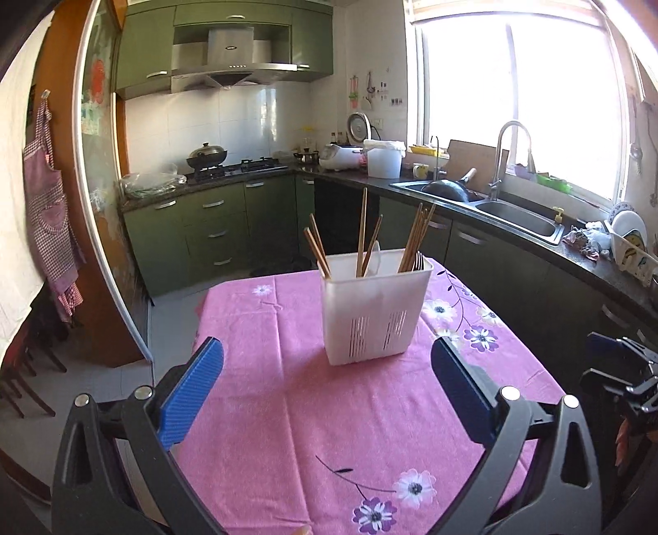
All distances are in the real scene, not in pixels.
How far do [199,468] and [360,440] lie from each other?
20.5 cm

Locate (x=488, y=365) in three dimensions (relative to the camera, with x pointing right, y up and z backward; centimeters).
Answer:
(27.0, -15.9, -33.6)

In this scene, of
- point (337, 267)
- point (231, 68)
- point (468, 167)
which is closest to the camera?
point (337, 267)

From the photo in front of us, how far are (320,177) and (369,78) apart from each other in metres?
0.970

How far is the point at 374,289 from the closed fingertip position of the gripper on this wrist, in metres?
0.176

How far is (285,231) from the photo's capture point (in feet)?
6.449

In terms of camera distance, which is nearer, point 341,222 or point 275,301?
point 275,301

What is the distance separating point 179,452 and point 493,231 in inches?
37.70

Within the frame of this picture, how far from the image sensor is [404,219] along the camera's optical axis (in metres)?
1.053

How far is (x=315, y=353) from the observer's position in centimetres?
38.8

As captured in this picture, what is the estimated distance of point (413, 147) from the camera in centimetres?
144.8

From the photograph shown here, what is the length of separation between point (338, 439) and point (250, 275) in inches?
71.45

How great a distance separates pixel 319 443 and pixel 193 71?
196.3cm

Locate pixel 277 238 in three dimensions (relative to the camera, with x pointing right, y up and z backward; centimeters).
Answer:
(-38.5, 24.7, -195.5)

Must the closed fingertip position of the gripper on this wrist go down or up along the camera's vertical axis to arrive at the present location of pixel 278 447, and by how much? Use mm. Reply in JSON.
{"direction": "down", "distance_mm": 180}

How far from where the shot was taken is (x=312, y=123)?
2144 millimetres

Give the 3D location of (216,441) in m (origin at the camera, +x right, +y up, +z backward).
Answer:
(-0.139, -0.217, -0.245)

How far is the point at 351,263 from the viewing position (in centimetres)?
34.3

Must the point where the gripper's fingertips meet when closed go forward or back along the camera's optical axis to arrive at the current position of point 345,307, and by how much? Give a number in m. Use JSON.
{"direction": "forward", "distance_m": 0.173}

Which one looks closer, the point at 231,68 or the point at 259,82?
the point at 231,68

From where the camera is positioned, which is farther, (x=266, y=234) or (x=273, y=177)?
(x=266, y=234)

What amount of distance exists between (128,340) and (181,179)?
110.7 centimetres

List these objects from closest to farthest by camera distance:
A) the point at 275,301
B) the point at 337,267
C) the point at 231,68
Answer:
1. the point at 337,267
2. the point at 275,301
3. the point at 231,68

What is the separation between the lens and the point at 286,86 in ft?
6.241

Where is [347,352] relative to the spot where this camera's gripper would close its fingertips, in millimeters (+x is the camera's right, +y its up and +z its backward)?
(31, -84, -220)

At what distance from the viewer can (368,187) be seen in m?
1.176

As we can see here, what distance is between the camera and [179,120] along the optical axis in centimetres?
154.7
